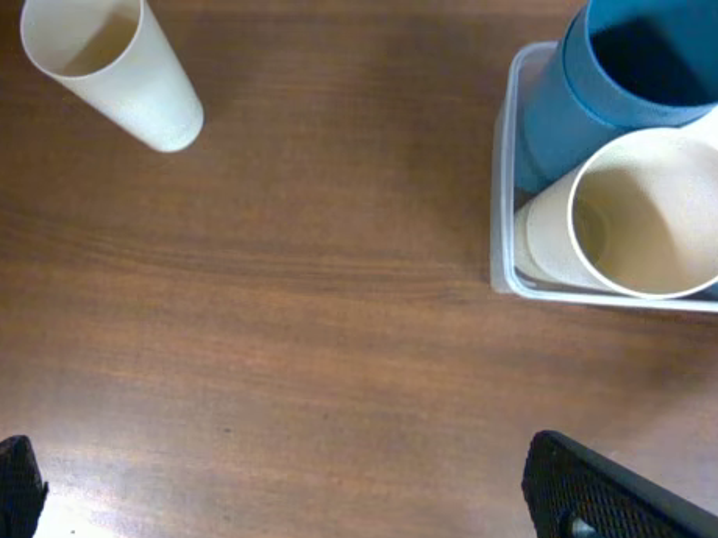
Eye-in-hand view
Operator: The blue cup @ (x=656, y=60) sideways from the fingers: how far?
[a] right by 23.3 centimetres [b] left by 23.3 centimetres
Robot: [a] right by 23.3 centimetres
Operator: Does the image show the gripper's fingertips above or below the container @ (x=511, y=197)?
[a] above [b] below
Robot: [b] below
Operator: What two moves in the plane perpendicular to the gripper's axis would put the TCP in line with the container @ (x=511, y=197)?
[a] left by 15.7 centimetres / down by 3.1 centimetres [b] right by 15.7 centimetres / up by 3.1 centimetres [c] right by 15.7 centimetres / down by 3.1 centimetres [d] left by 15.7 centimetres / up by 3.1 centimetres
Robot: [c] right by 15.7 centimetres / down by 3.1 centimetres
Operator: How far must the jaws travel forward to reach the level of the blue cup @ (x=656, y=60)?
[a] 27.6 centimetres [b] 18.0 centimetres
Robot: [a] 27.6 centimetres
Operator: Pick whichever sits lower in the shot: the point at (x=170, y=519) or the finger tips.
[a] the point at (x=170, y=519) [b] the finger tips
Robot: [a] the point at (x=170, y=519)
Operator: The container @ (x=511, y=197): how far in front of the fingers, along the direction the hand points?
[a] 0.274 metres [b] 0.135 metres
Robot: [a] 0.274 metres
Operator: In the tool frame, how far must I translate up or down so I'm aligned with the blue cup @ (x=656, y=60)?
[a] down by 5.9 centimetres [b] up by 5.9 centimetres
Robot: [b] up by 5.9 centimetres
